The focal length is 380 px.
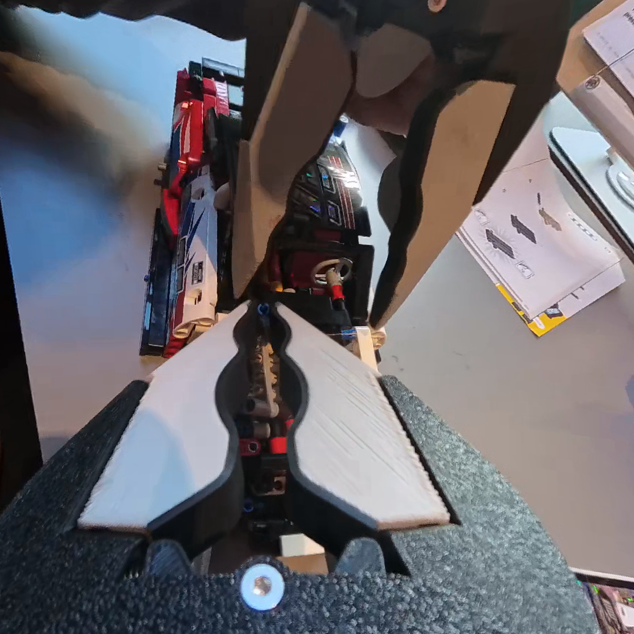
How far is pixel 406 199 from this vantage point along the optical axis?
16.4cm

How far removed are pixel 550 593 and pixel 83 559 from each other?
0.228 feet

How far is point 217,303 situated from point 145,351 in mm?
50

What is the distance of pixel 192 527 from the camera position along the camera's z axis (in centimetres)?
6.2

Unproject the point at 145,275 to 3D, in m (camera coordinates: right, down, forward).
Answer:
(-0.101, -0.023, 0.210)

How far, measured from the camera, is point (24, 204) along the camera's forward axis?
0.652 feet

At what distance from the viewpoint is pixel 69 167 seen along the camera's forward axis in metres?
0.224

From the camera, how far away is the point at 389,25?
5.52 inches

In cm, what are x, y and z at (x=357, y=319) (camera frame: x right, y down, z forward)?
(1.9, 0.3, 20.1)

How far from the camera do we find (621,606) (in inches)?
9.47

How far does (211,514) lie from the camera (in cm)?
6.4

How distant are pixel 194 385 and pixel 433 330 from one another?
0.758 ft

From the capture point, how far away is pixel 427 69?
15.8cm

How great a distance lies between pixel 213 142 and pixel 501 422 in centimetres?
25.6

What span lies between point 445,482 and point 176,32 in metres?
0.413

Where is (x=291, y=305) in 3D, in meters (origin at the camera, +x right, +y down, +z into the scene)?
(-0.014, -0.004, 0.180)

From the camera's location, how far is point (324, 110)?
0.134m

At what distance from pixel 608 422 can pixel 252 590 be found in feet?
1.186
